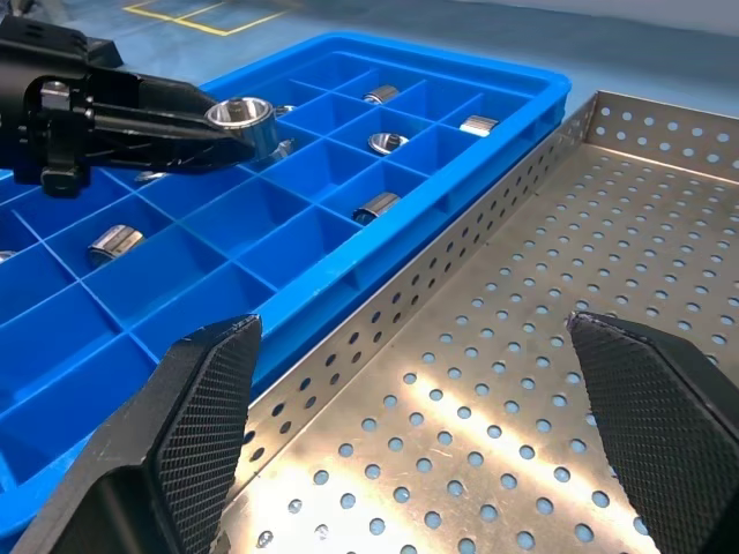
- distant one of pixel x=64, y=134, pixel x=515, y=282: pixel x=515, y=282
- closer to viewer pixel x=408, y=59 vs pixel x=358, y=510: pixel x=358, y=510
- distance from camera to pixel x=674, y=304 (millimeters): 245
